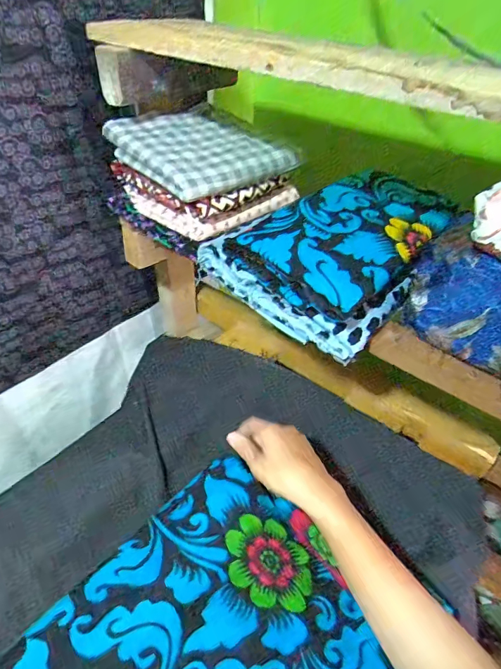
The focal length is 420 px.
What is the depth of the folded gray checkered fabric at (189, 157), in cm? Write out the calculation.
Edge pixels: (122, 163), (293, 149)
Actual span ≈ 21.6 cm
Span in pixels = √((293 - 122)² + (163 - 149)²) = 172 px
Distance from the camera = focal length · actual span / span in pixels = 420 · 21.6 / 172 = 52.7 cm
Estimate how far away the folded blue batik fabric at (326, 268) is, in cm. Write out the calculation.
Edge pixels: (399, 178), (285, 334)
Actual span ≈ 22.5 cm
Span in pixels = √((399 - 285)² + (334 - 178)²) = 193 px
Distance from the camera = focal length · actual span / span in pixels = 420 · 22.5 / 193 = 49.0 cm
